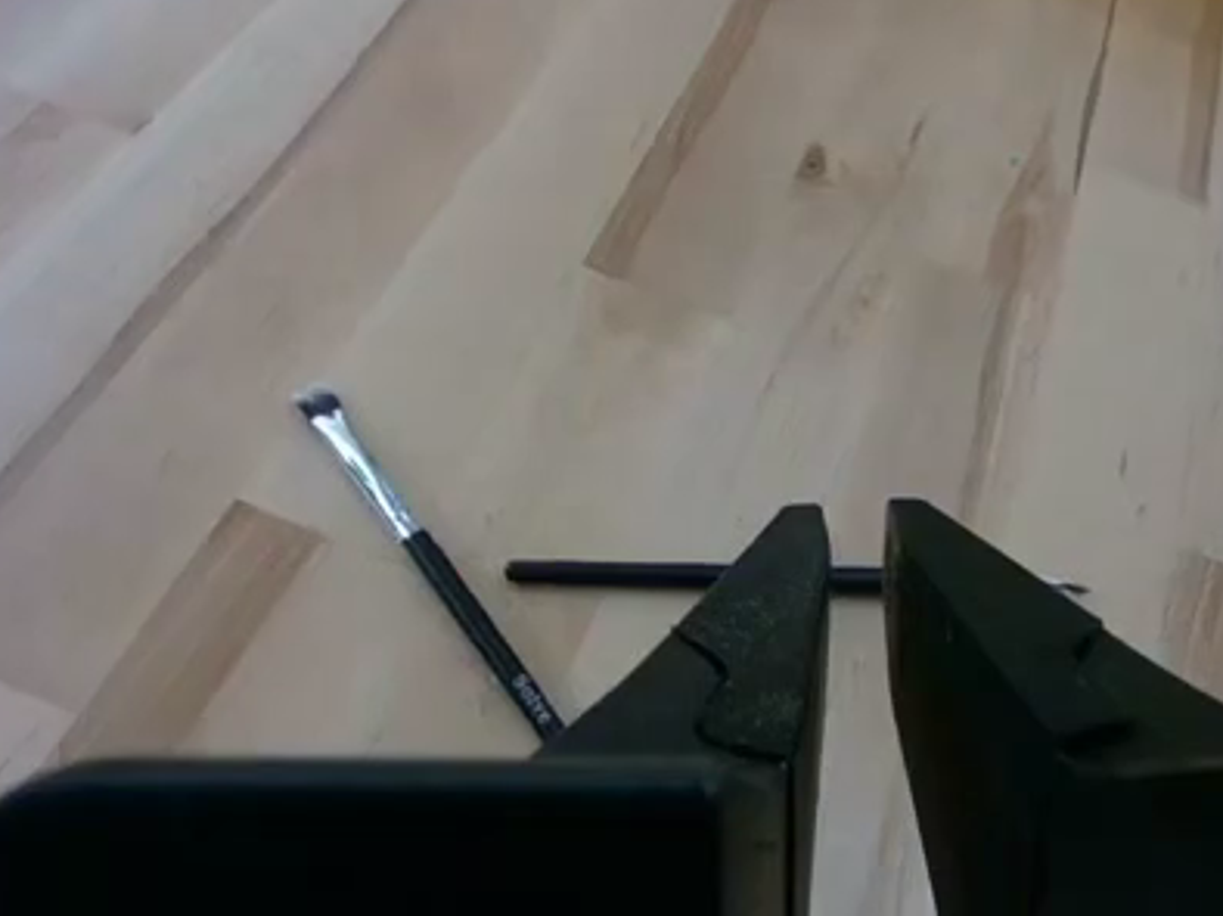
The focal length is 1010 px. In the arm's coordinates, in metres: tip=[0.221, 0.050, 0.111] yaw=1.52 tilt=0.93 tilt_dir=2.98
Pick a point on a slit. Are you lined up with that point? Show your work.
Slit: at (855, 572)
Where the gripper would land, going straight down: (729, 770)
Error right in the image ≈ 0.030 m
Error up in the image ≈ 0.045 m
Image right, in the arm's axes = (cos(yaw), sin(yaw)) = (cos(1.52), sin(1.52)) = (0.051, 0.999)
Image up, in the arm's axes = (-sin(yaw), cos(yaw)) = (-0.999, 0.051)
Move = error right * image right + error up * image up = 0.030 * (0.051, 0.999) + 0.045 * (-0.999, 0.051) = (-0.043, 0.032) m
New position = tip + move = (0.221, 0.050) + (-0.043, 0.032) = (0.178, 0.082) m
Distance to move = sqrt((-0.043)^2 + 0.032^2) = 0.054 m
Lined up (within 0.02 m)? 0.054 >= 0.02, so no
